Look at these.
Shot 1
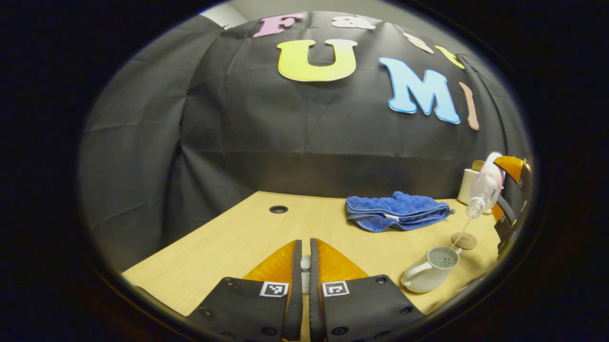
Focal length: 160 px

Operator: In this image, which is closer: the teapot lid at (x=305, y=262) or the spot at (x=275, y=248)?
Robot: teapot lid at (x=305, y=262)
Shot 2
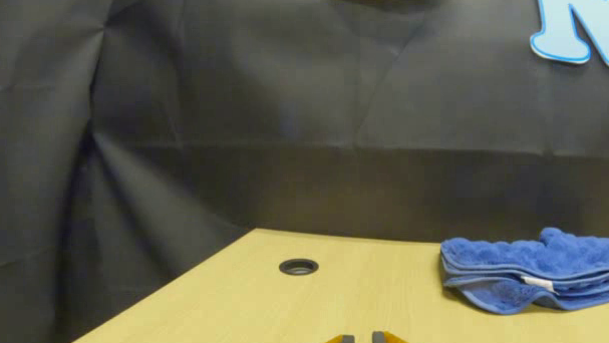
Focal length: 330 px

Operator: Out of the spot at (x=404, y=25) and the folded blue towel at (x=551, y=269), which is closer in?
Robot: folded blue towel at (x=551, y=269)
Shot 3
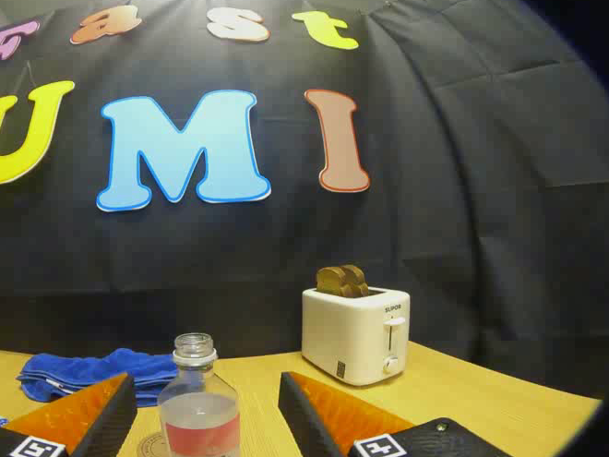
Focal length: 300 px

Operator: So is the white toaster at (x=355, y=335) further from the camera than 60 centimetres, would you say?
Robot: no
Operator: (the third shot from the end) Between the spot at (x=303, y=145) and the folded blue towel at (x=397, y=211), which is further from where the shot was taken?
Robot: spot at (x=303, y=145)
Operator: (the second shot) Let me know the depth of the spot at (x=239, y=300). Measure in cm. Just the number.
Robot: 37.8
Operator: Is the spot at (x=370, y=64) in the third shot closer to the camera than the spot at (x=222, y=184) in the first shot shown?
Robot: no
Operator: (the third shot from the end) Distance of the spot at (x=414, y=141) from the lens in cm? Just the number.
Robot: 46.9
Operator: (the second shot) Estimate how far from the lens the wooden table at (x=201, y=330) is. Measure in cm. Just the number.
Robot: 30.0
